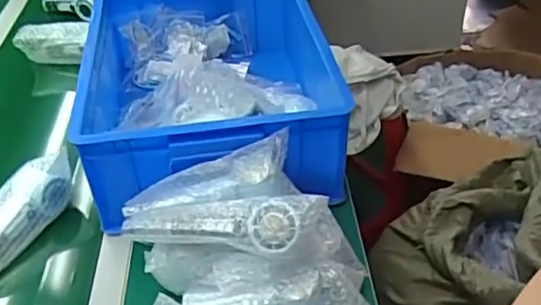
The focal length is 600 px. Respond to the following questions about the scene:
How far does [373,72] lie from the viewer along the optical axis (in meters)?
1.251

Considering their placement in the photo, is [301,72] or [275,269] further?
[301,72]

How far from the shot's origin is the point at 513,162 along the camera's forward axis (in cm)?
121.1

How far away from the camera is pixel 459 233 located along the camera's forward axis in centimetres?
106.3

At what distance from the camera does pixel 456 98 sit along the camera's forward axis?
5.300 ft

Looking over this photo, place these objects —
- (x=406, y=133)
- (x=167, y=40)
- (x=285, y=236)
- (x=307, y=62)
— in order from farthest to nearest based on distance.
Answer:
1. (x=406, y=133)
2. (x=167, y=40)
3. (x=307, y=62)
4. (x=285, y=236)

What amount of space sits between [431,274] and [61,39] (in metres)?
0.800

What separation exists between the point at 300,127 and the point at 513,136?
93.1 centimetres

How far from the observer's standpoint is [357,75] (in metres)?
1.240

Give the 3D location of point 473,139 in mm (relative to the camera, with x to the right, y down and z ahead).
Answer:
(493, -31, 1459)

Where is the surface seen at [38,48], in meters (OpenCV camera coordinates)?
(-0.443, -0.199, 1.143)

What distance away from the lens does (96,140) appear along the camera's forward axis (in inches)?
27.42

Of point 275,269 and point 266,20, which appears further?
point 266,20

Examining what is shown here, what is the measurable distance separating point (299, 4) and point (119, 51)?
357mm

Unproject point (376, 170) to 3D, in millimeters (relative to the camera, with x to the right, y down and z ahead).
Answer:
(293, 50, 1652)

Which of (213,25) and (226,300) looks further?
(213,25)

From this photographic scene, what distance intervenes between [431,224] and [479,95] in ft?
2.211

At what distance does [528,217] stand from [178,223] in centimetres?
72.5

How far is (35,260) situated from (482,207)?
2.510 ft

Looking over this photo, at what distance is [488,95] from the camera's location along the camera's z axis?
1.609 meters

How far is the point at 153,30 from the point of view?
1.078 meters

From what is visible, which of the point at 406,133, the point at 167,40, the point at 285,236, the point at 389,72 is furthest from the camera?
the point at 406,133

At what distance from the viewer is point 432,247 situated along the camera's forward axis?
3.490 ft
